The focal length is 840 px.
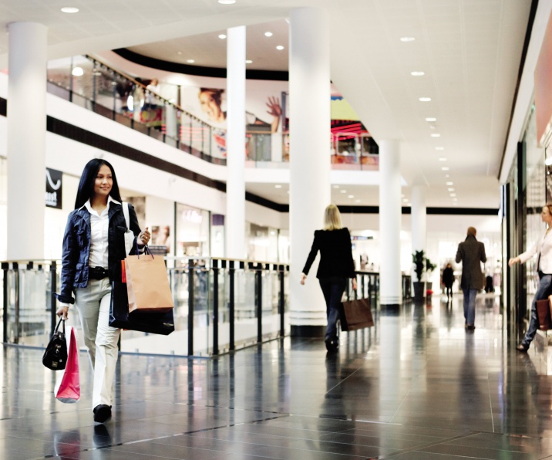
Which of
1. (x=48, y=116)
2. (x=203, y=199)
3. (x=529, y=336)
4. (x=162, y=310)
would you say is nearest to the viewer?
(x=162, y=310)

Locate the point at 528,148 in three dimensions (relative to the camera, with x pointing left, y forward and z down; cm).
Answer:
(-445, 1503, -143)

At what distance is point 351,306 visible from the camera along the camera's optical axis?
31.4 ft

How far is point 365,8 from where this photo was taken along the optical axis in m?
11.4

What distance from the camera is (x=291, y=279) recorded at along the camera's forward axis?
11.3 m

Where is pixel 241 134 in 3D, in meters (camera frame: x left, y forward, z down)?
(0.94, 23.06, -2.60)

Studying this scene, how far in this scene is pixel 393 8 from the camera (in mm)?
11460

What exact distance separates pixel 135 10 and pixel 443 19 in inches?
169

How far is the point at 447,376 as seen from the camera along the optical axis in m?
6.96

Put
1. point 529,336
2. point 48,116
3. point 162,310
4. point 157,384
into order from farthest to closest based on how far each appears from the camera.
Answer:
point 48,116 > point 529,336 > point 157,384 > point 162,310

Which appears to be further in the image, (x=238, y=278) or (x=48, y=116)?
(x=48, y=116)

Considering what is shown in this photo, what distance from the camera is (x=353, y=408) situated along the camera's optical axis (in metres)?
5.20

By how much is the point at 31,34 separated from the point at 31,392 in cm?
718

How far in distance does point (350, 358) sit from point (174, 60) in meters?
27.9

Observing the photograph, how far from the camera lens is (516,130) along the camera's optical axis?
685 inches

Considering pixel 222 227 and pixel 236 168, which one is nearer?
pixel 236 168

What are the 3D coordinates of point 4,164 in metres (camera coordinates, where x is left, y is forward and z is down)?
(5.62, 17.26, -1.35)

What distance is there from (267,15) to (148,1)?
5.51 feet

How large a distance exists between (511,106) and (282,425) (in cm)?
1502

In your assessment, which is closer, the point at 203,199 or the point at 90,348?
the point at 90,348

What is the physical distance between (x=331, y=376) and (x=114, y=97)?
53.7ft

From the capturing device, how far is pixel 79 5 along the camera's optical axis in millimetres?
10962

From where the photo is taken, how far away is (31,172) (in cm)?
1172
